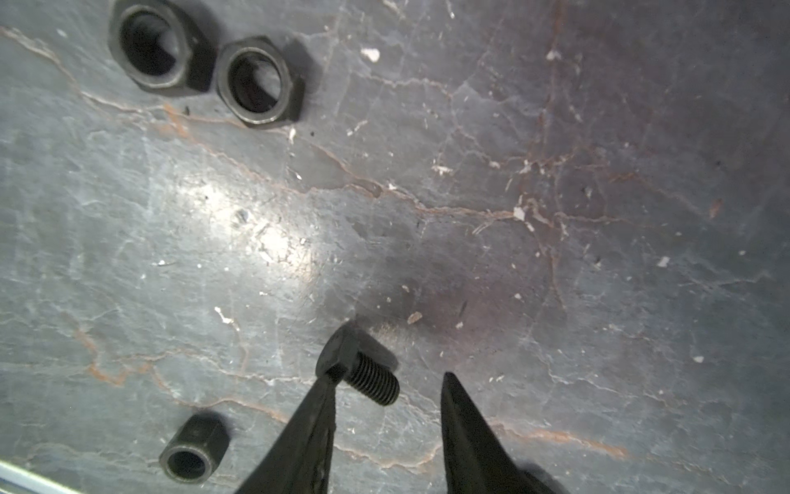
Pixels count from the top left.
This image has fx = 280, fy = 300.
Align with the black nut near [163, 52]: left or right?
Left.
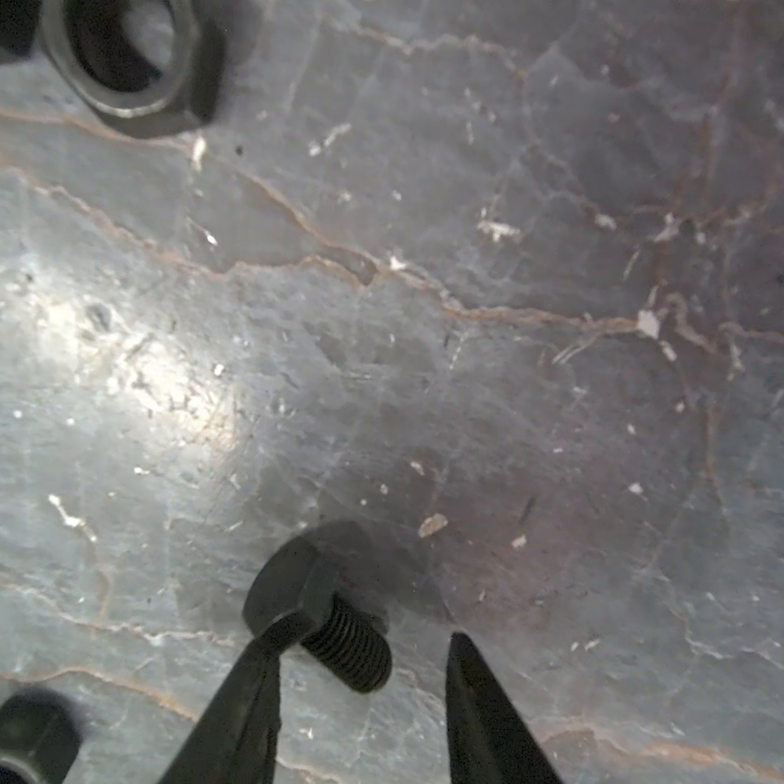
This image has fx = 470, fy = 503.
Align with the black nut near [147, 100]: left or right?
Left.
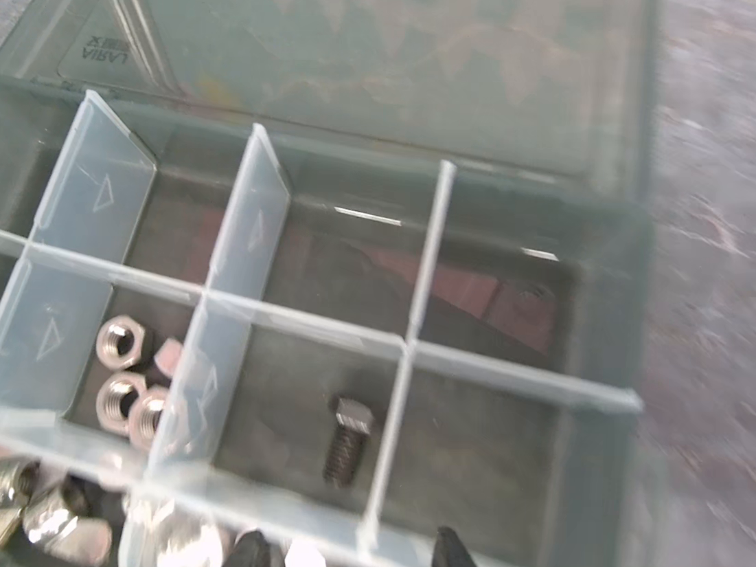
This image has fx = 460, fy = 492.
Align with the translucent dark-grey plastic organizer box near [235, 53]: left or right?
Left.
